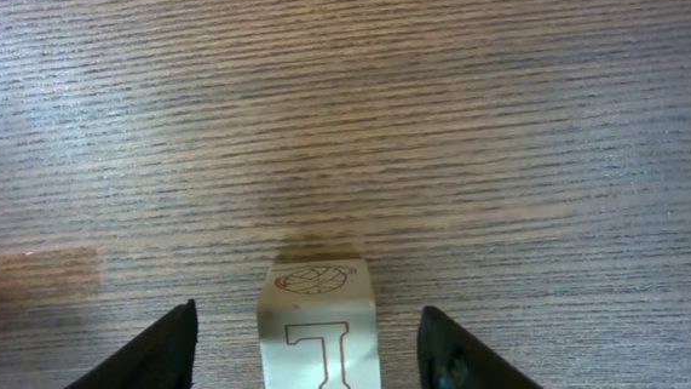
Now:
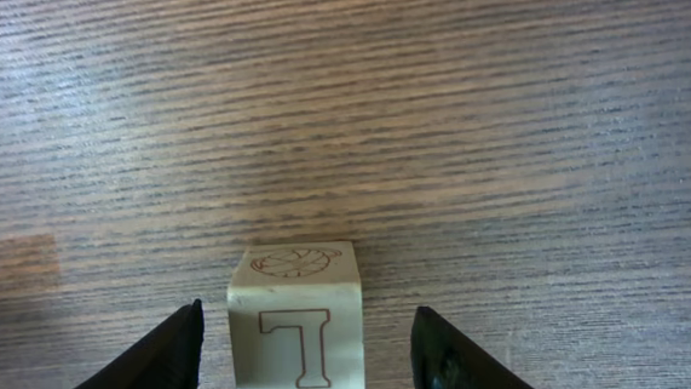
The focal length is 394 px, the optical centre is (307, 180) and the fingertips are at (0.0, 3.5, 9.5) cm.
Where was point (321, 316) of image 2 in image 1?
[340, 329]
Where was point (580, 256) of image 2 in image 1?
[577, 279]
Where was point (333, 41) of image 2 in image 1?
[357, 81]
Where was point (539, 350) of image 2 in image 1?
[539, 365]
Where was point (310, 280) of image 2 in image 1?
[329, 296]
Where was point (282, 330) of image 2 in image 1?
[306, 341]
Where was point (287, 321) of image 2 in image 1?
[310, 333]
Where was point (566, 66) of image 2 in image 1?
[566, 108]
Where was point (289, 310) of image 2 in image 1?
[311, 323]
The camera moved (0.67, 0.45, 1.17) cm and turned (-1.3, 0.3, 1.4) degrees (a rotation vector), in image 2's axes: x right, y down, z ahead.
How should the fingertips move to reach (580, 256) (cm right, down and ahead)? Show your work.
Same point in image 1: (577, 279)
Lens distortion: small
Corrected for the turn = (577, 279) rotated by (1.3, -0.3, -1.4) degrees = (575, 263)
Shift in y = 263 - 256 = 7 px, too small to triangulate
Depth ≈ 11.3 cm
Right of the camera = (x - centre x) * depth / focal length = (580 - 307) * 11.3 / 394 = 7.8 cm
Down from the camera = (y - centre y) * depth / focal length = (256 - 180) * 11.3 / 394 = 2.2 cm
Offset = (right, down, depth) - fingertips = (7.8, 2.2, 11.3) - (0.0, 3.5, 9.5) = (7.8, -1.3, 1.8) cm
Is that point where the fingertips would close? no
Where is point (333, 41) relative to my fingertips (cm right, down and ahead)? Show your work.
Same point in image 1: (357, 81)
Lens distortion: small
Corrected for the turn = (357, 81) rotated by (1.3, -0.3, -1.4) degrees = (353, 70)
Shift in y = 70 - 41 = 29 px
Pixels from centre = 70 - 180 = -110 px
Depth = (focal length * move down - pixels from centre * move ahead) / shift = (394 * 0.45 - (-110) * 1.17) / 29 = (177.3 - (-128.7)) / 29 = 306 / 29 = 10.6 cm
Right of the camera = (x - centre x) * depth / focal length = (333 - 307) * 10.6 / 394 = 0.7 cm
Down from the camera = (y - centre y) * depth / focal length = (41 - 180) * 10.6 / 394 = -3.7 cm
Offset = (right, down, depth) - fingertips = (0.7, -3.7, 10.6) - (0.0, 3.5, 9.5) = (0.7, -7.2, 1.1) cm
Is that point where the fingertips would close? no
